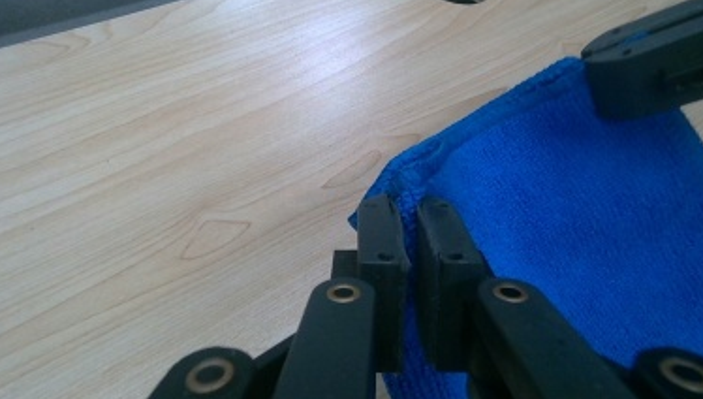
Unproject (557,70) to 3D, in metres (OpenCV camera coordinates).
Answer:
(0.068, -0.042, 0.132)

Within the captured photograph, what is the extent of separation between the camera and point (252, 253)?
17.1 cm

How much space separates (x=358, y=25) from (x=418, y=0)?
2.30 inches

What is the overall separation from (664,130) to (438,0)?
0.205 m

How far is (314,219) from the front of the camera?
0.183 metres

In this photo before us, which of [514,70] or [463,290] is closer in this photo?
[463,290]

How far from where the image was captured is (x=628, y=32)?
13.1 centimetres

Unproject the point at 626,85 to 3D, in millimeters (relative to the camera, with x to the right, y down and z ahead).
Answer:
(86, -35, 124)

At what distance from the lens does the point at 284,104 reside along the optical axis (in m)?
0.226

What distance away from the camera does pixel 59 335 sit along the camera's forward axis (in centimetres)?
14.8

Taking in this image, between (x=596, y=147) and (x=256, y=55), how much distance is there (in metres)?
0.195

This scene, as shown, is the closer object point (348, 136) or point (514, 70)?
point (348, 136)

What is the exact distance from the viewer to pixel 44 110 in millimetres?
214

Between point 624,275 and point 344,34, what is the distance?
212 millimetres

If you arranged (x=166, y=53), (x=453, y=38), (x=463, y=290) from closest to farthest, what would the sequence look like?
(x=463, y=290), (x=166, y=53), (x=453, y=38)

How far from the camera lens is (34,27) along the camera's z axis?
121.9cm

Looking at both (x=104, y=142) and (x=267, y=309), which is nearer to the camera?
(x=267, y=309)

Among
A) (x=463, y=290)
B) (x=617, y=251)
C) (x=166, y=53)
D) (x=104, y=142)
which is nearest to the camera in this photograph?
(x=463, y=290)

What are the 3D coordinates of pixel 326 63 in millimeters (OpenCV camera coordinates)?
(-15, -83, 249)

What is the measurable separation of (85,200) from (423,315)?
167mm

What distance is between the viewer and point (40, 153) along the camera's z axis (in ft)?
0.644

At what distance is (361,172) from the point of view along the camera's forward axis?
20.0 centimetres

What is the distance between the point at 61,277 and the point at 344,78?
6.73 inches
